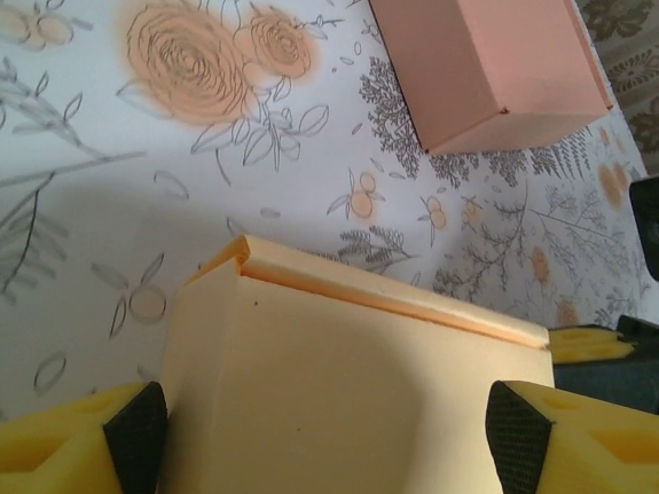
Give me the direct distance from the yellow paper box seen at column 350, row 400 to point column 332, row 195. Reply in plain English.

The direct distance between the yellow paper box seen at column 350, row 400 and point column 332, row 195 works out to 8.8 centimetres.

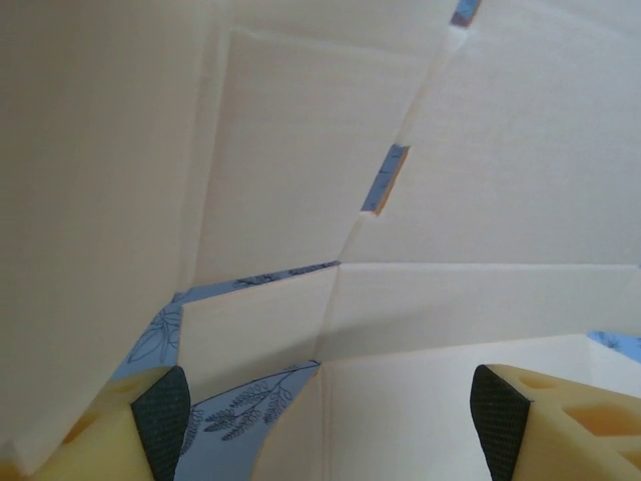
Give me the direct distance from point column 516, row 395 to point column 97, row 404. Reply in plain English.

The direct distance between point column 516, row 395 and point column 97, row 404 works out to 7.9 centimetres.

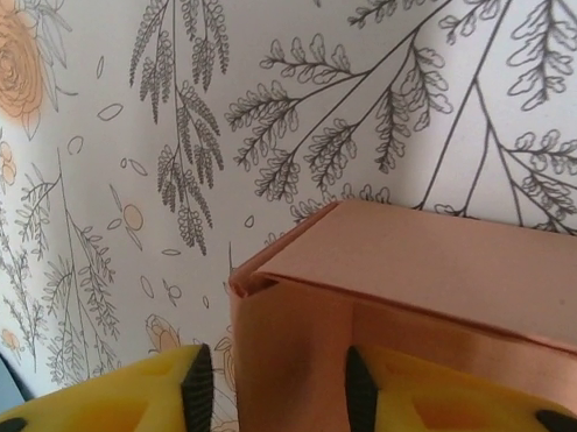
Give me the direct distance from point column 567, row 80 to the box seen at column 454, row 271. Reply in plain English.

The direct distance between point column 567, row 80 and the box seen at column 454, row 271 works out to 3.9 centimetres.

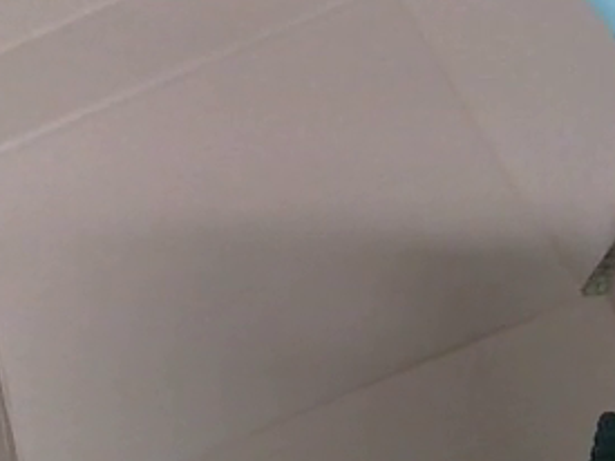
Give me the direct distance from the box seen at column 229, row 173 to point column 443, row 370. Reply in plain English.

The direct distance between the box seen at column 229, row 173 and point column 443, row 370 works out to 7.6 centimetres.

